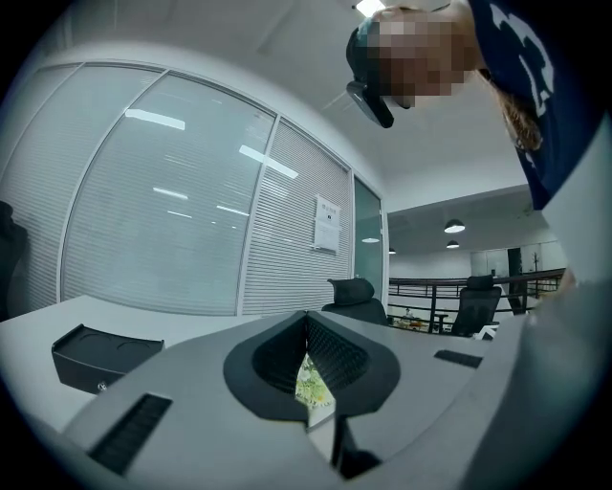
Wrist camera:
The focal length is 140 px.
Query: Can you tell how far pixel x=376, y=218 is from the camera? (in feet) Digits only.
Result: 6.6
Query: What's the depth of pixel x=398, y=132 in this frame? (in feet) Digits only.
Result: 6.6
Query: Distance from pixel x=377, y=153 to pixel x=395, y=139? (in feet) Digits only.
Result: 1.7
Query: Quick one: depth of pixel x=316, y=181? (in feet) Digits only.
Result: 4.2
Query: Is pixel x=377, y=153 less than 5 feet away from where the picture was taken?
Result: No
